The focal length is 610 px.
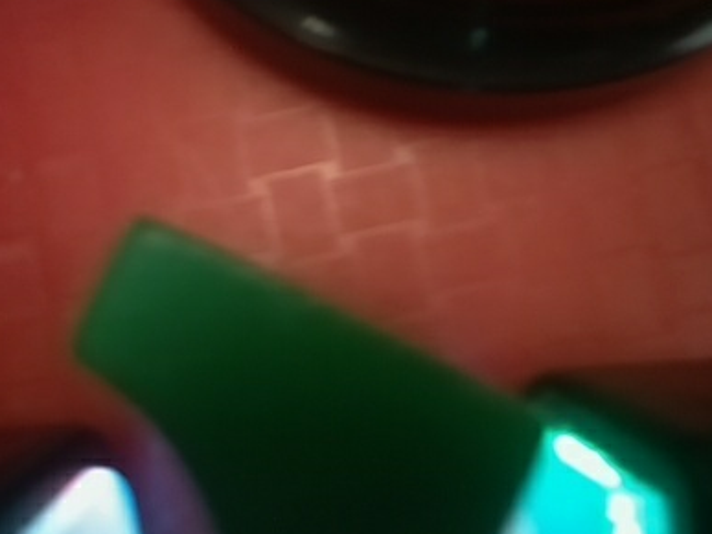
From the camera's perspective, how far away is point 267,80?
83 mm

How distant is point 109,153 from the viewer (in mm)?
81

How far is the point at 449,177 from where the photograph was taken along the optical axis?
0.083 meters

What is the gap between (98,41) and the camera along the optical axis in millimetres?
82

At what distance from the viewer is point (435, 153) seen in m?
0.084

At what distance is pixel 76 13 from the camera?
8.2cm

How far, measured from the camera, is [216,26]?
8.3cm

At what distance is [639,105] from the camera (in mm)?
85

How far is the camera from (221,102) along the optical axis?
0.082 m
